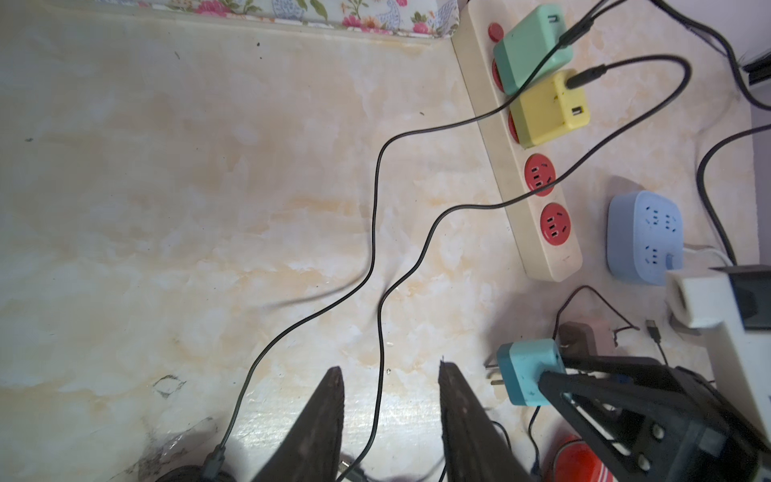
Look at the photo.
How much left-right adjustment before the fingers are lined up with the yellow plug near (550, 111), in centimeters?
right by 12.1
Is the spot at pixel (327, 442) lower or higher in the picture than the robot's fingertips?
lower
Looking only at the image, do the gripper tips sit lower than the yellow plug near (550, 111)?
yes
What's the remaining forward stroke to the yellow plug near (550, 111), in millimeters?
156
